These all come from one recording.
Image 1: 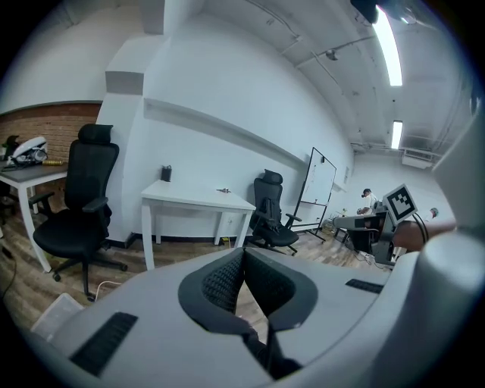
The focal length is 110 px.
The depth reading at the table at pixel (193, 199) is 0.74 m.
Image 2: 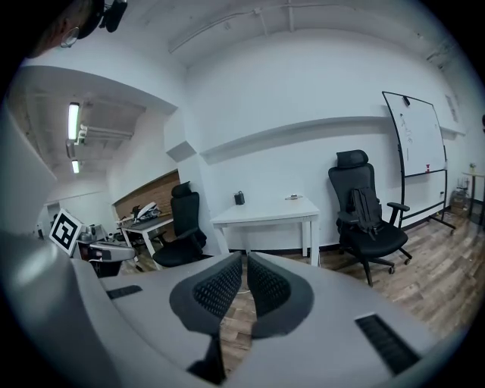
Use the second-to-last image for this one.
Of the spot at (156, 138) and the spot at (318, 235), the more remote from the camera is the spot at (318, 235).
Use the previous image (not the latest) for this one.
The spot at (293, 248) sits 1.82 m from the camera.
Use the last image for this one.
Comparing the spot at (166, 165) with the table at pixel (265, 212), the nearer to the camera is the table at pixel (265, 212).
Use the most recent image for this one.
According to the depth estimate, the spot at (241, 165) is 1.45 m from the camera.
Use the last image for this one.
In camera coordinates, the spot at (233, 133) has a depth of 1.26 m.
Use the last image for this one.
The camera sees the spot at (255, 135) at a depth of 1.23 m.
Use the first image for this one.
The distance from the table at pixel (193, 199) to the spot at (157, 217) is 0.84 m.
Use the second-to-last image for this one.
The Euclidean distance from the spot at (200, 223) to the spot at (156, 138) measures 1.17 m.
